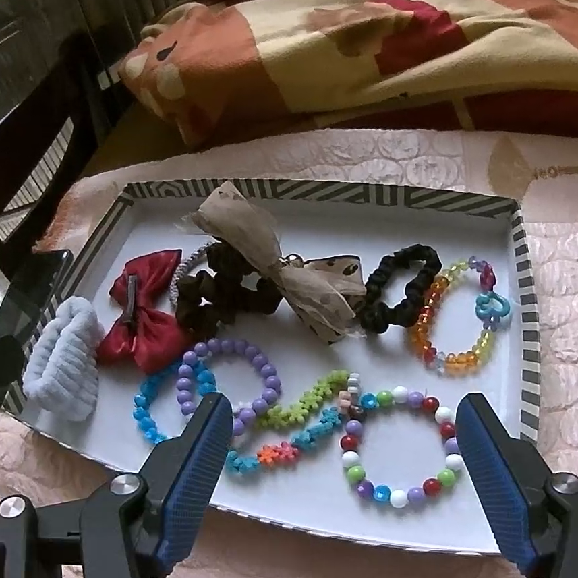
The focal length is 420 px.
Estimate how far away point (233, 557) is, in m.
0.186
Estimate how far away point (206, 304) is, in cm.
26.3
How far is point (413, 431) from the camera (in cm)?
21.7
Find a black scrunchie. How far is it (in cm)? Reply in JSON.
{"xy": [376, 316], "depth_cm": 24.2}
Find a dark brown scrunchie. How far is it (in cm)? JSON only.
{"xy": [208, 301], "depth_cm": 25.6}
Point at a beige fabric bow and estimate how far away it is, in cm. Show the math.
Pixel: (324, 292)
Edge pixels: (218, 188), (354, 312)
Size in pixels = √((354 − 218)² + (312 − 188)²) = 184 px
Physical size ≈ 10.5 cm
Depth = focal length × physical size / size in pixels = 420 × 10.5 / 184 = 24.0 cm
